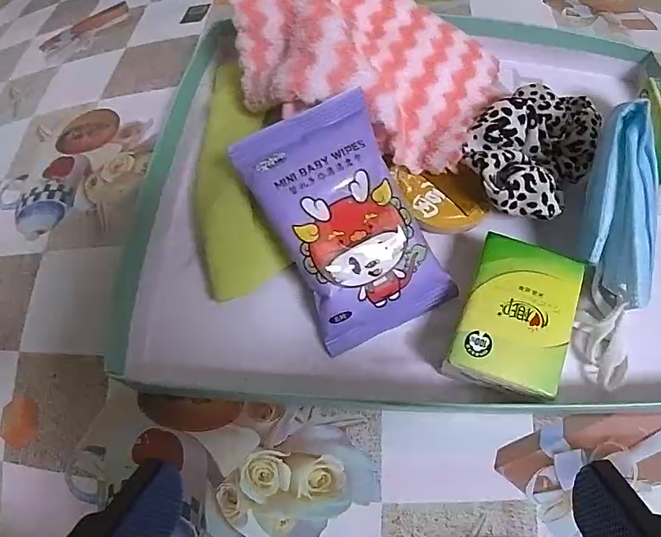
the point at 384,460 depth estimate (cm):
19
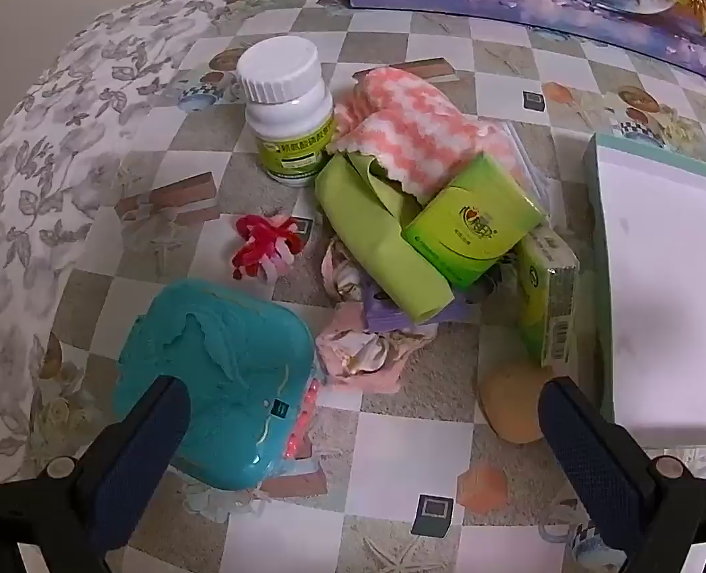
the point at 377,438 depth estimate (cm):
23
